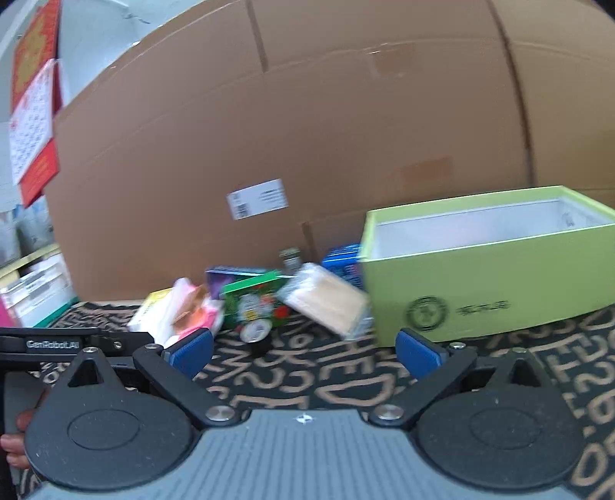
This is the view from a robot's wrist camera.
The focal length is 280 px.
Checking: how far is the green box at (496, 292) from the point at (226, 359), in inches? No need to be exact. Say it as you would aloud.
Ten inches
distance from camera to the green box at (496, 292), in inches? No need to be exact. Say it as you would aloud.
Eight inches
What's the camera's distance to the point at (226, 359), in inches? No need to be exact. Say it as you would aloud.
Eleven inches
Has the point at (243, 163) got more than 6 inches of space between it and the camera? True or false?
True
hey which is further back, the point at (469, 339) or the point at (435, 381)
The point at (469, 339)
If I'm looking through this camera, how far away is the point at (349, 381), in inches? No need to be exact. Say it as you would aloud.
Nine inches
